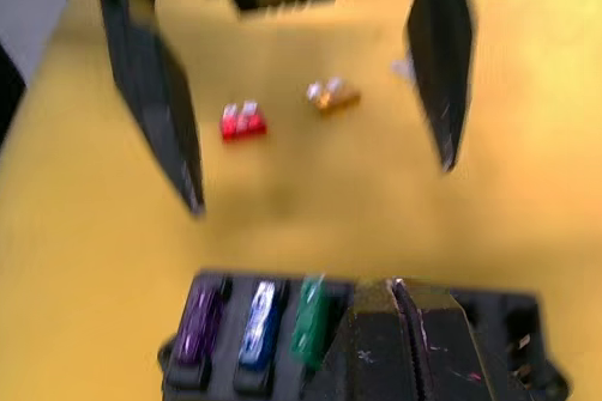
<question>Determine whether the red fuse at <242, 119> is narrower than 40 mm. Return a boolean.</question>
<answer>true</answer>
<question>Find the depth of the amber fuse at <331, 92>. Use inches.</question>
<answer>~8.0 in</answer>
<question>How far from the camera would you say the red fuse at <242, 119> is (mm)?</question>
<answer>~194 mm</answer>
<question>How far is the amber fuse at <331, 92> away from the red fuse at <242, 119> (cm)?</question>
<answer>~4.1 cm</answer>
